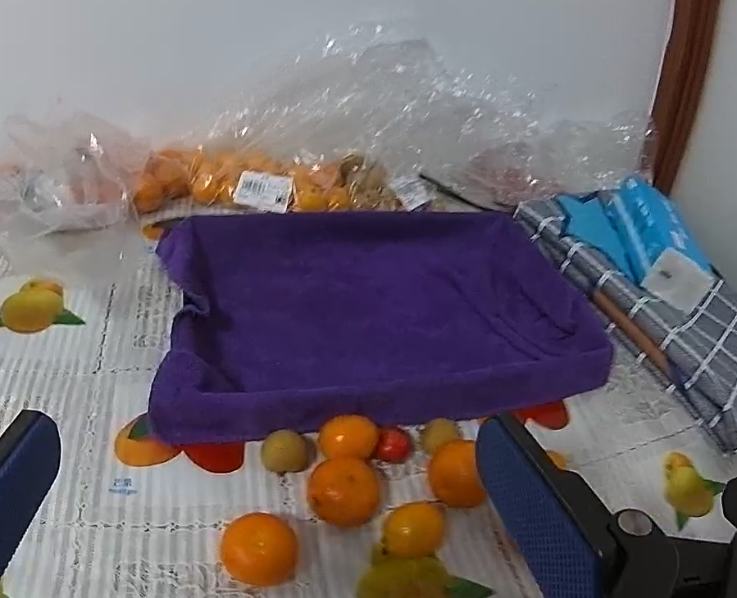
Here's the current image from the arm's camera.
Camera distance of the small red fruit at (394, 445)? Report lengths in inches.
12.0
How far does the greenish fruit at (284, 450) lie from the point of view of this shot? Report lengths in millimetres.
283
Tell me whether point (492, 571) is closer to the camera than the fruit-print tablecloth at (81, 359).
yes
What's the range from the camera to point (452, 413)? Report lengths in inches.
13.3
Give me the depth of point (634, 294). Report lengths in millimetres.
427
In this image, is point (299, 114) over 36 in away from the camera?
no
